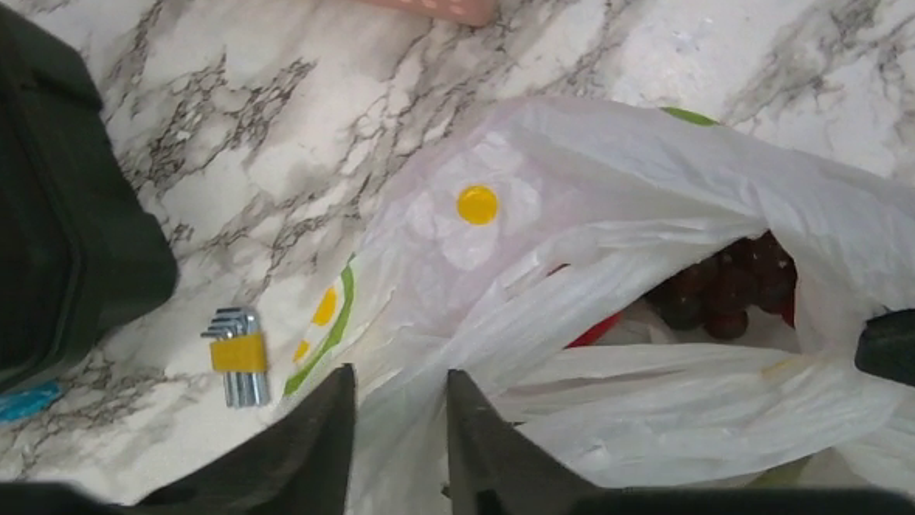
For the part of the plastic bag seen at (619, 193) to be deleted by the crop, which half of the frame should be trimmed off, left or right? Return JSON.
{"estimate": "right"}
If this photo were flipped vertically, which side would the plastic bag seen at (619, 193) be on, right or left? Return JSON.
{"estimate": "right"}
